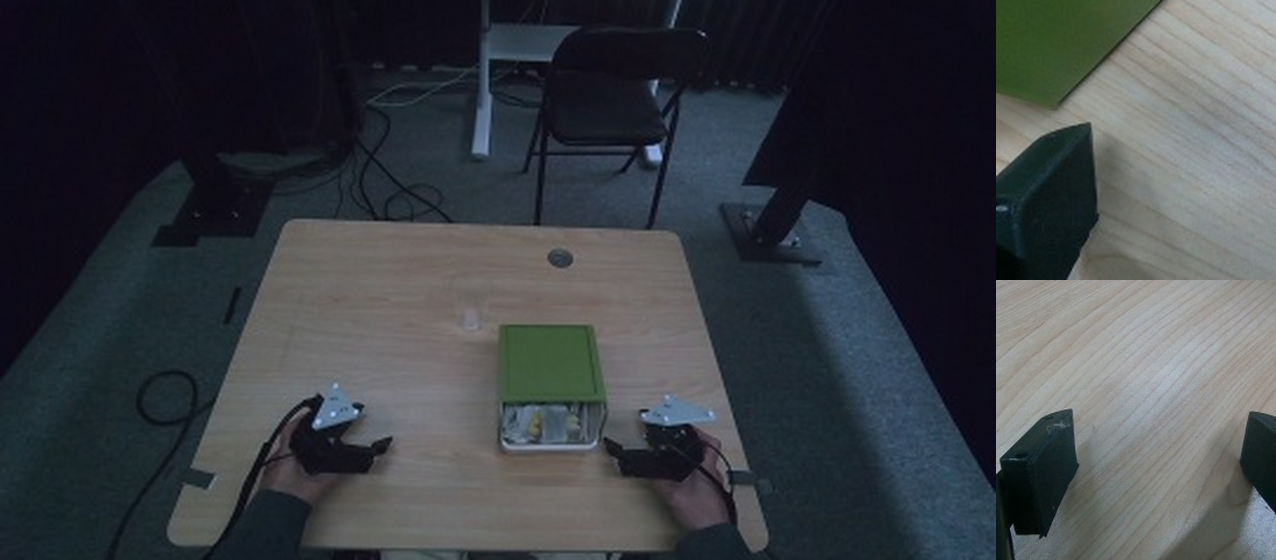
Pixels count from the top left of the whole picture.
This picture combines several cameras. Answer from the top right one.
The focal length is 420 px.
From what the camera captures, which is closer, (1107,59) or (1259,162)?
(1259,162)

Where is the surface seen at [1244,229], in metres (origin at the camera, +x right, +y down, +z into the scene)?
(0.026, 0.022, 0.098)

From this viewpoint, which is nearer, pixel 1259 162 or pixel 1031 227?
pixel 1031 227

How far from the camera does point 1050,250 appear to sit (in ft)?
0.243

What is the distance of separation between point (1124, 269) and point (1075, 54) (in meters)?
0.057

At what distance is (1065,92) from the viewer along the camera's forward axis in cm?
11.9

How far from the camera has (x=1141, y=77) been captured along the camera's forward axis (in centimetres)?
12.3

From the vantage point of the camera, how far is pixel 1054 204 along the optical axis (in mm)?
75

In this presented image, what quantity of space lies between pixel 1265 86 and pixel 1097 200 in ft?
0.184

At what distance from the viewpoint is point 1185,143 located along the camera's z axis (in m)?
0.111

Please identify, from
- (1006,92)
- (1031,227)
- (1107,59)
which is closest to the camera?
(1031,227)

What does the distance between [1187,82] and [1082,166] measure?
4.7 centimetres

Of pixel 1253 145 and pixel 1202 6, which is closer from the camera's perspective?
pixel 1253 145

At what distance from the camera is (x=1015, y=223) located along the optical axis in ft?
0.212

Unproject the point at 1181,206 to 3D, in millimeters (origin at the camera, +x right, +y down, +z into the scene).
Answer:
(12, 17, 103)

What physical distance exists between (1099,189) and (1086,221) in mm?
12

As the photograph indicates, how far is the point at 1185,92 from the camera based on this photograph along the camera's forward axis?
0.388 feet

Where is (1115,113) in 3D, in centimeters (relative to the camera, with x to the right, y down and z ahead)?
(-0.5, -0.7, 11.9)

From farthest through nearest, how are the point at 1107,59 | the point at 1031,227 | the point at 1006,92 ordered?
the point at 1107,59, the point at 1006,92, the point at 1031,227

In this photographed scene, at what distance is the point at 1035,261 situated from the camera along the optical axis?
69 mm

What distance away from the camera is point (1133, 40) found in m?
0.129

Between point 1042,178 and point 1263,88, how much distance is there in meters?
0.070

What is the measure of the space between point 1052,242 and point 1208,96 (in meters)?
0.062
